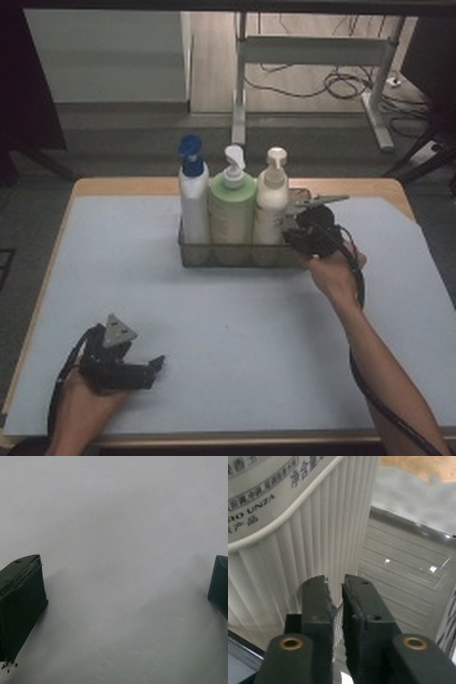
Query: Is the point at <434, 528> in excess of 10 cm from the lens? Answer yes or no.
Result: Yes
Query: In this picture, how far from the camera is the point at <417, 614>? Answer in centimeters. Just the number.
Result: 18.3
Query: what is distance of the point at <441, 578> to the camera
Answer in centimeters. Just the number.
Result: 19.7
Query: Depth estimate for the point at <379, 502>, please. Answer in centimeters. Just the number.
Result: 22.2
